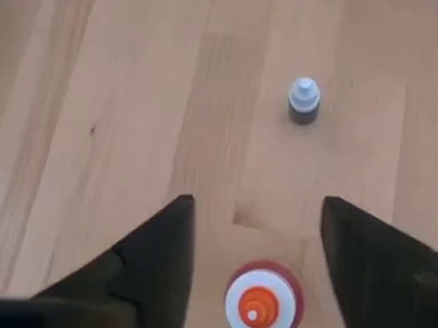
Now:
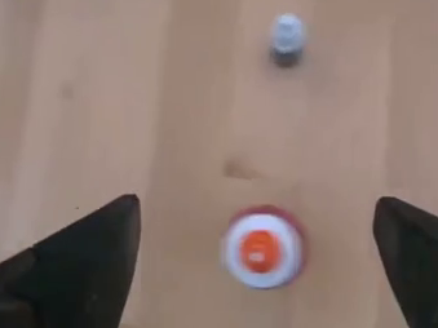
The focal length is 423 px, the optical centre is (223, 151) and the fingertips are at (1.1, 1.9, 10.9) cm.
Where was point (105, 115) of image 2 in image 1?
[125, 153]
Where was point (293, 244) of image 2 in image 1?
[288, 303]
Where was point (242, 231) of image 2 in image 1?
[243, 286]
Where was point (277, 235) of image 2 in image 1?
[274, 293]
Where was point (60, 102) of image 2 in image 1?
[84, 137]
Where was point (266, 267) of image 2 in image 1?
[262, 324]
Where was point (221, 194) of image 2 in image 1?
[229, 241]
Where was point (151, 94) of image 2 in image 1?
[172, 138]
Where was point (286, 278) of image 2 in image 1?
out of view
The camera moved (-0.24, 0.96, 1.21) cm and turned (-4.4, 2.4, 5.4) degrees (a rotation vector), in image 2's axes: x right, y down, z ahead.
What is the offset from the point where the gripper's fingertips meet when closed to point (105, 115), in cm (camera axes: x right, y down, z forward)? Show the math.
Same point in image 1: (125, 153)
Lens distortion: small
Corrected for the turn = (125, 153) rotated by (4.4, -2.4, -5.4) degrees = (105, 131)
Parallax in y = 131 - 115 = 16 px
Pixels from centre = 131 - 151 = -20 px
Depth = (focal length * move down - pixels from centre * move ahead) / parallax = (423 * 0.96 - (-20) * 1.21) / 16 = (406.08 - (-24.2)) / 16 = 430.28 / 16 = 26.9 cm
Right of the camera = (x - centre x) * depth / focal length = (105 - 223) * 26.9 / 423 = -7.5 cm
Down from the camera = (y - centre y) * depth / focal length = (115 - 151) * 26.9 / 423 = -2.3 cm
From the fingertips = (right, down, depth) - fingertips = (-7.5, -2.3, 26.9) - (1.1, 1.9, 10.9) = (-8.6, -4.2, 16.0) cm
Between the fingers? no
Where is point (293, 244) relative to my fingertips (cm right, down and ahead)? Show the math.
Same point in image 1: (288, 303)
Lens distortion: small
Corrected for the turn = (288, 303) rotated by (4.4, -2.4, -5.4) degrees = (281, 261)
Parallax in y = 261 - 244 = 17 px
Pixels from centre = 261 - 151 = 110 px
Depth = (focal length * move down - pixels from centre * move ahead) / parallax = (423 * 0.96 - 110 * 1.21) / 17 = (406.08 - 133.1) / 17 = 272.98 / 17 = 16.1 cm
Right of the camera = (x - centre x) * depth / focal length = (293 - 223) * 16.1 / 423 = 2.7 cm
Down from the camera = (y - centre y) * depth / focal length = (244 - 151) * 16.1 / 423 = 3.5 cm
From the fingertips = (right, down, depth) - fingertips = (2.7, 3.5, 16.1) - (1.1, 1.9, 10.9) = (1.6, 1.6, 5.2) cm
Between the fingers? no
